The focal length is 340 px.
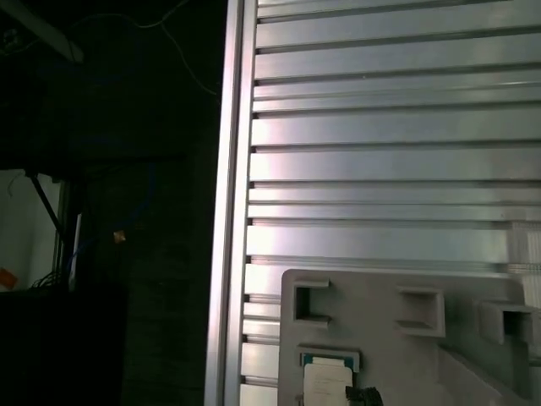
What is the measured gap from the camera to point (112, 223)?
50.63 inches

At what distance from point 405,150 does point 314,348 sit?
0.218 meters

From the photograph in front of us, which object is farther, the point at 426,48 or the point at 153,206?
the point at 153,206

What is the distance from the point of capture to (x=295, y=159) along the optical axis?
34.1 centimetres

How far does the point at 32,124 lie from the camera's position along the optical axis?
134.6 cm

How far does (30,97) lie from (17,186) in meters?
0.405

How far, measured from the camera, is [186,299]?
1.245 meters

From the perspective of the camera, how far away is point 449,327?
0.326 metres

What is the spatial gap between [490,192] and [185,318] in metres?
1.136

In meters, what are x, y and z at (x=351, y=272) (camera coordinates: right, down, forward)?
(0.080, 0.064, 0.331)

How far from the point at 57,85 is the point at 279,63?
4.515ft

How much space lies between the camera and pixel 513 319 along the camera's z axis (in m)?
0.313

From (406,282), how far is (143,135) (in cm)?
123.1

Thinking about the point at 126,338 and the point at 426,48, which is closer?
the point at 426,48

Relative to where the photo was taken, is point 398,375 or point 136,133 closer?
point 398,375

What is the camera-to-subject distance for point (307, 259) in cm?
33.5

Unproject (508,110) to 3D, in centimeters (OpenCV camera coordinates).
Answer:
(23.8, -9.8, 33.2)

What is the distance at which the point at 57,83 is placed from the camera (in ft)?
4.422

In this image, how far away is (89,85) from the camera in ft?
4.394

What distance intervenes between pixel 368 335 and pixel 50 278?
1247 mm

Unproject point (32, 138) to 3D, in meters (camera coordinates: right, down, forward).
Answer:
(-0.966, -0.283, 1.344)
